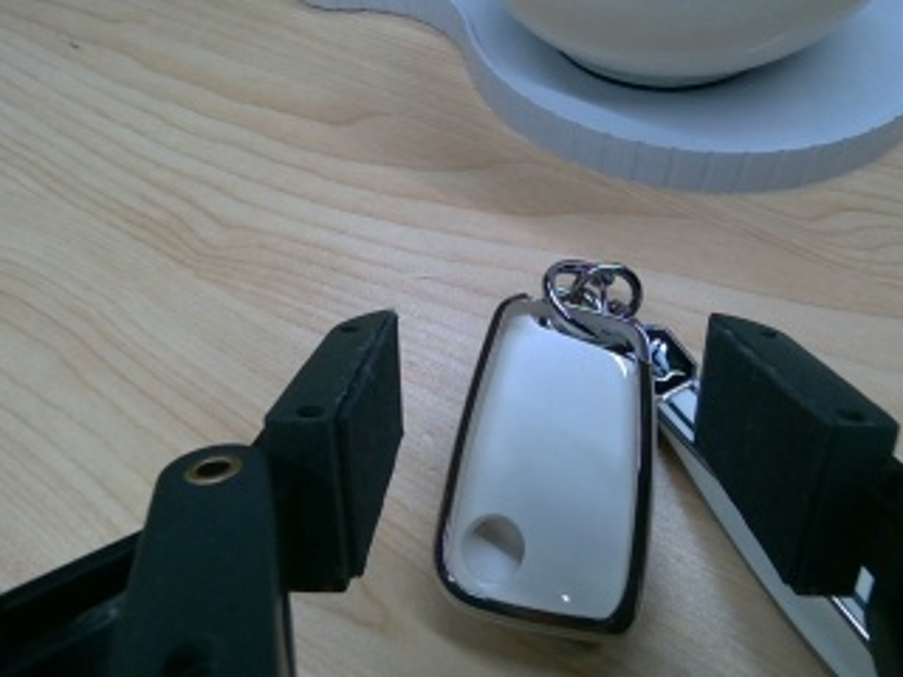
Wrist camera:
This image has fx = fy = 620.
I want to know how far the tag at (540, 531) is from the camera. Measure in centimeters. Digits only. 11.7
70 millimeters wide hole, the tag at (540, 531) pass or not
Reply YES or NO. YES
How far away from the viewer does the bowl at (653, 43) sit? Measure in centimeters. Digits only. 15.8
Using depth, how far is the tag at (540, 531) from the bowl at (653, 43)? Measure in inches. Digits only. 4.9
